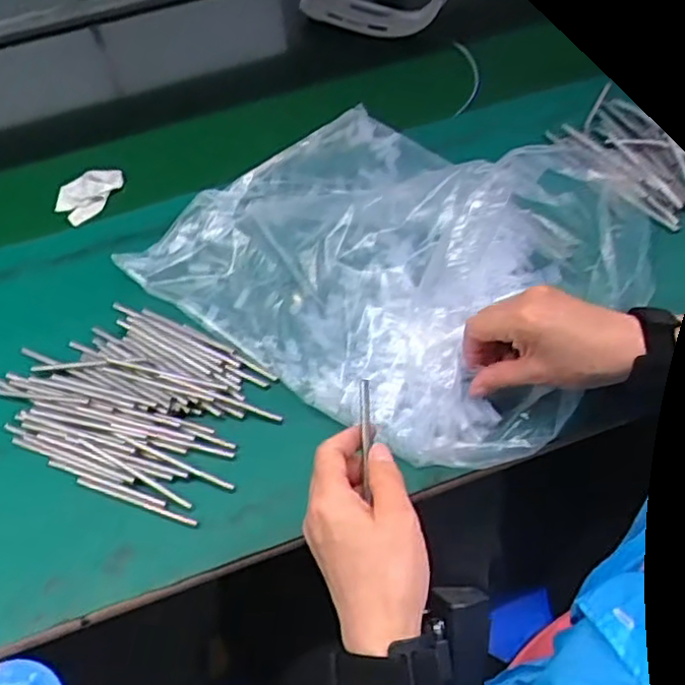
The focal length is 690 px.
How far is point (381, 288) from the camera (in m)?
0.527
